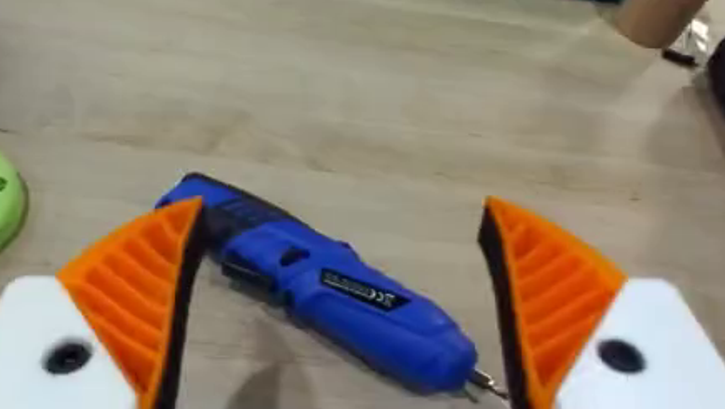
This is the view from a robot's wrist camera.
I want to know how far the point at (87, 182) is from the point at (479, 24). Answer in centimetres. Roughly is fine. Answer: Estimated: 27cm.
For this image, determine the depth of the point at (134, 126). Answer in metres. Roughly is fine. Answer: 0.32m.
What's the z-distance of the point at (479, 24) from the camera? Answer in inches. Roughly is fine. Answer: The point at (479, 24) sits about 16in away.
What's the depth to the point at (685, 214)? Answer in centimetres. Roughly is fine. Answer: Somewhere near 36cm.
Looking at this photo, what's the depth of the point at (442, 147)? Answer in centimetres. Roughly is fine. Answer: Somewhere near 36cm.
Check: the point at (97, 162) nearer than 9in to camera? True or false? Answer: False.
